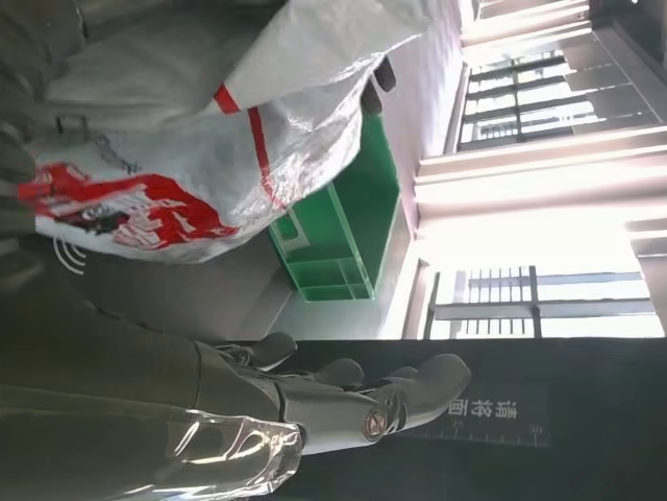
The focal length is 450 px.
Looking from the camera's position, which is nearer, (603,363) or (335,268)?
(603,363)

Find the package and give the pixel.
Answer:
[216, 136]

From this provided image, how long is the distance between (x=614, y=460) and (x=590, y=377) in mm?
59

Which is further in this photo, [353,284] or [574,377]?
[353,284]

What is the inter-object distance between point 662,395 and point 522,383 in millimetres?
79

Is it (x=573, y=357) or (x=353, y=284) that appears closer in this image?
(x=573, y=357)

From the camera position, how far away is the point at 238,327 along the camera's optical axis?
470 mm

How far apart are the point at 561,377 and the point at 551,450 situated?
0.055 m

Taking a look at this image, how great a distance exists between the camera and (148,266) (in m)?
0.368

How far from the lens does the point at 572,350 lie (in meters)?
0.309

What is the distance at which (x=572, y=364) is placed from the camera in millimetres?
300

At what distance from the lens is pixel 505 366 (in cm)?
31.6

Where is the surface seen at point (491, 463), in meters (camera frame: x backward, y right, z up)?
(-0.262, 0.094, -0.127)

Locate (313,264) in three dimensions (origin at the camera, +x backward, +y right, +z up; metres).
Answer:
(-0.600, -0.026, -0.019)

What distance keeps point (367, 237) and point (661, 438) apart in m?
0.498

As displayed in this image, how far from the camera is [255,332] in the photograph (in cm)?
50.0

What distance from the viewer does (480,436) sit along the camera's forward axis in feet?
0.913

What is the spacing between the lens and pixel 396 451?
11.35 inches
